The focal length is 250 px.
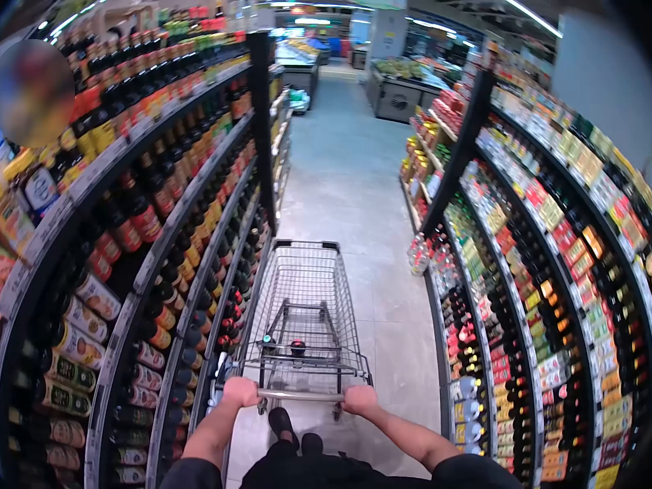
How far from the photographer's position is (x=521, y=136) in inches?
37.41

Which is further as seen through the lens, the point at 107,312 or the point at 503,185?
the point at 503,185

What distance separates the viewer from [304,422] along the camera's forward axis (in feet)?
4.111

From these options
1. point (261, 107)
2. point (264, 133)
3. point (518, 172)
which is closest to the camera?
point (518, 172)

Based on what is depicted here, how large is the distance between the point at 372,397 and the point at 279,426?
3.174ft

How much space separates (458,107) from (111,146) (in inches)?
97.59

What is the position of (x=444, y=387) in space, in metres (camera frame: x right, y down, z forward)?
(0.835, 0.978, 1.375)

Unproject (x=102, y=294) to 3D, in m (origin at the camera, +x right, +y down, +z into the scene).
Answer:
(-0.469, 0.103, 0.358)

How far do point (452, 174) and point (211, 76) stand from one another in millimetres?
1695

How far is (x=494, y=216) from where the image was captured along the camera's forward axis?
1.188 m

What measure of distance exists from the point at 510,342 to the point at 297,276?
1.244 meters

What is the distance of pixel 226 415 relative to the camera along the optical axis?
1.425ft

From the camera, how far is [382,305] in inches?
71.06

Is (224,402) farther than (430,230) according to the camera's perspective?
No

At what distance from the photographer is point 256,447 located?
3.486ft

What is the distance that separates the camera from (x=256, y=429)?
45.05 inches

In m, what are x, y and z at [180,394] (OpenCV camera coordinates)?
(-0.542, 0.568, 0.700)

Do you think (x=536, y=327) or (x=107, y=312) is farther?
(x=536, y=327)

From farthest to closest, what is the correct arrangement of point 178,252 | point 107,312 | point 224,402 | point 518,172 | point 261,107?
point 261,107
point 518,172
point 178,252
point 224,402
point 107,312

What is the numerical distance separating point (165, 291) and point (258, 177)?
1.156 m

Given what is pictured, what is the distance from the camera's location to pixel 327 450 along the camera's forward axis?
111.4 centimetres

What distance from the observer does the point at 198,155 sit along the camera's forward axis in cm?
78.4

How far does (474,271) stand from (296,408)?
4.623 ft
